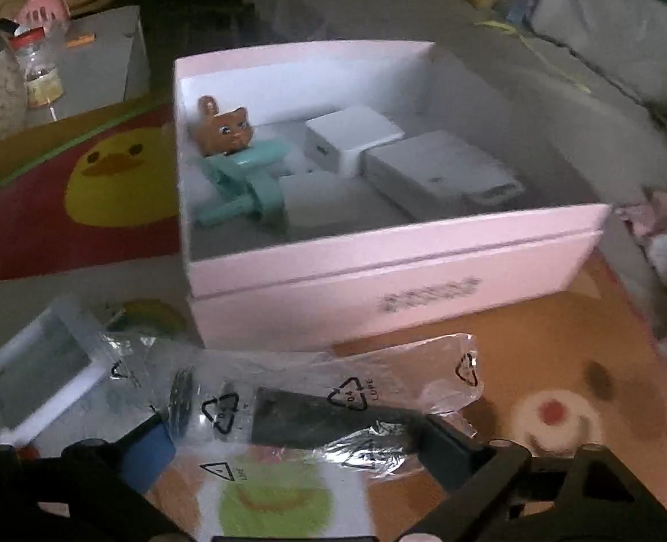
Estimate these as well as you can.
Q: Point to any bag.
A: column 347, row 384
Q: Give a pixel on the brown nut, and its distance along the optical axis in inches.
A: Not in frame.
